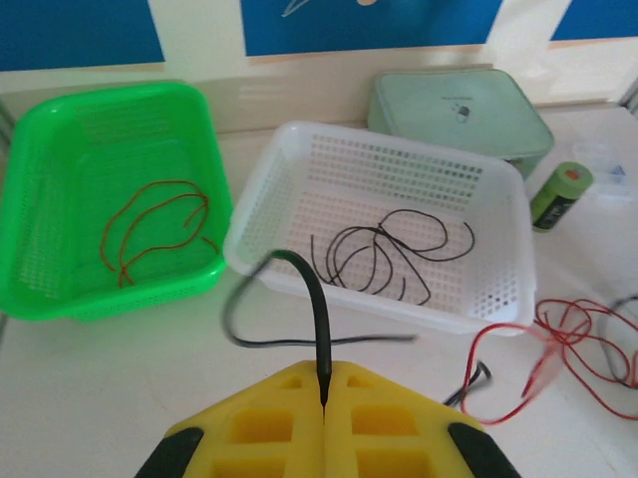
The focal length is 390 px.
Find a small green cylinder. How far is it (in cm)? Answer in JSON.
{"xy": [570, 179], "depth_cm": 52.7}
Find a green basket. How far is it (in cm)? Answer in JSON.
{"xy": [87, 148], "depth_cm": 63.4}
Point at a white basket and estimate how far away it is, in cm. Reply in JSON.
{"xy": [322, 179], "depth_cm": 61.7}
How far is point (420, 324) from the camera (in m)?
0.48
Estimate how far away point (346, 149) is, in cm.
57.6
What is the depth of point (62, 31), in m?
0.54
